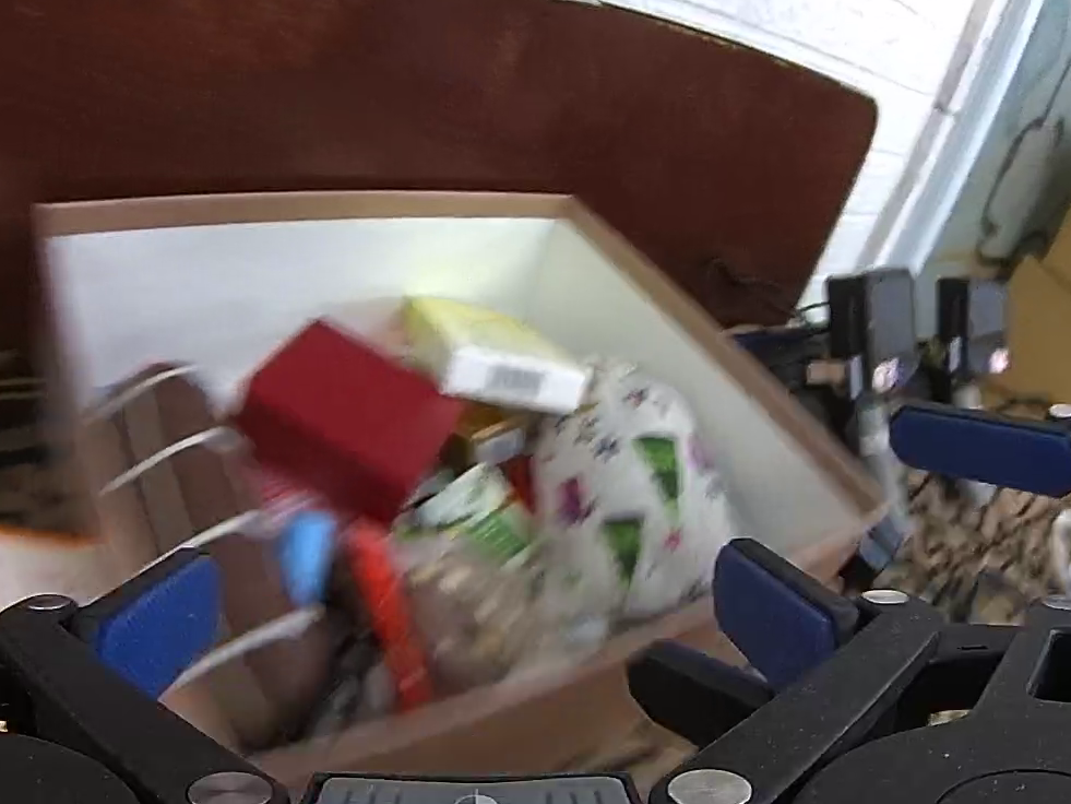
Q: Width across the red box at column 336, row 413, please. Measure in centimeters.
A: 7.9 centimeters.
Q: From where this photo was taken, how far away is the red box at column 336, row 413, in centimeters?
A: 32.0 centimeters.
